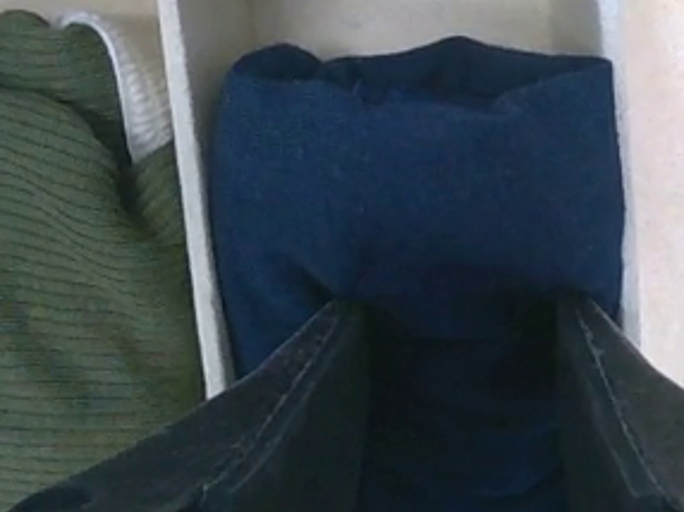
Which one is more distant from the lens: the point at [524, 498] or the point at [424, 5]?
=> point at [424, 5]
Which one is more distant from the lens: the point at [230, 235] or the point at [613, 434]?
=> point at [230, 235]
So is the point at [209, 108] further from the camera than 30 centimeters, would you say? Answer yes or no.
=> No.
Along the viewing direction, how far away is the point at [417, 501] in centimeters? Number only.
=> 14.6
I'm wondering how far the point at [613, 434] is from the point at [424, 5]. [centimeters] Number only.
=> 10.5
